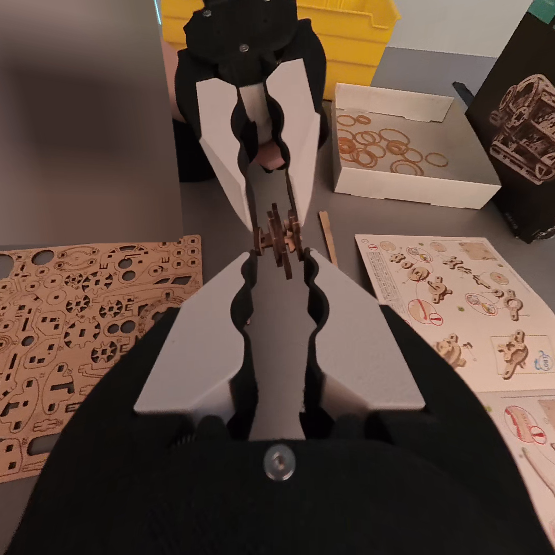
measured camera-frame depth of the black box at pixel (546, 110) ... 24 cm.
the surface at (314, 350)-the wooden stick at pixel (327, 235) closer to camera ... The surface at (314, 350).
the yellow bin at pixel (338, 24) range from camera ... 32 cm.
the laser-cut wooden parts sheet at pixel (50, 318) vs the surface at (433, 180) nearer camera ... The laser-cut wooden parts sheet at pixel (50, 318).
